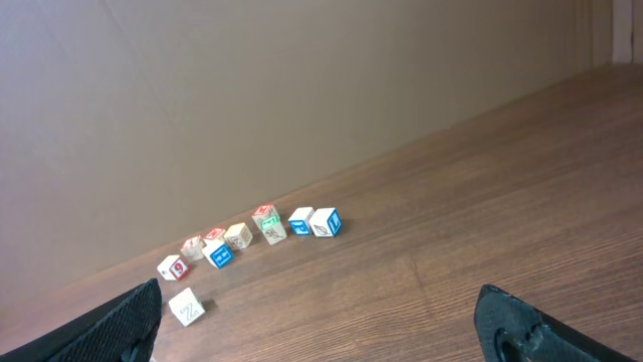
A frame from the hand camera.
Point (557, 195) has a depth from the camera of 355 millimetres.
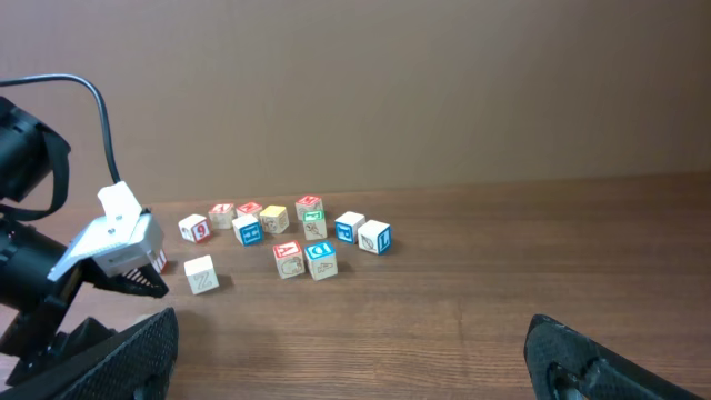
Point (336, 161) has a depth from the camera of 627 millimetres.
